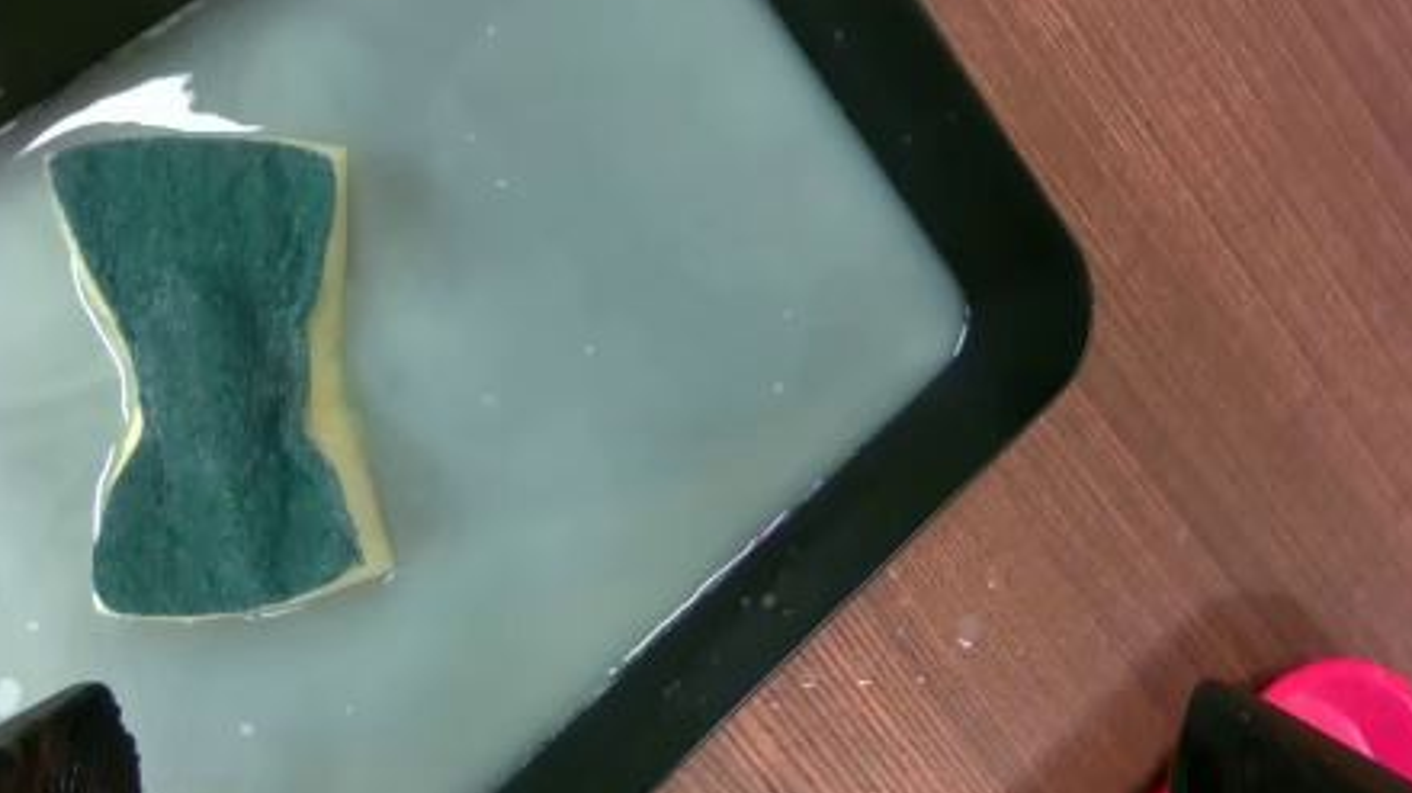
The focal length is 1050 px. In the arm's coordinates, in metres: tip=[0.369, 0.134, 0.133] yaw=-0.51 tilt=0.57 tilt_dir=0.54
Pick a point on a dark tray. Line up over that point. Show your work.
Dark tray: at (1009, 274)
Going straight down, the gripper lands at: (453, 543)
Offset right in the image ≈ 0.131 m
Offset up in the image ≈ 0.063 m
Image right, in the arm's axes = (cos(yaw), sin(yaw)) = (cos(-0.51), sin(-0.51)) = (0.873, -0.488)
Image up, in the arm's axes = (-sin(yaw), cos(yaw)) = (0.488, 0.873)
Move = offset right * image right + offset up * image up = 0.131 * (0.873, -0.488) + 0.063 * (0.488, 0.873) = (0.145, -0.009) m
New position = tip + move = (0.369, 0.134) + (0.145, -0.009) = (0.514, 0.125) m
Length of the move = sqrt(0.145^2 + (-0.009)^2) = 0.145 m
Lined up already (within 0.02 m)? 0.145 >= 0.02, so no
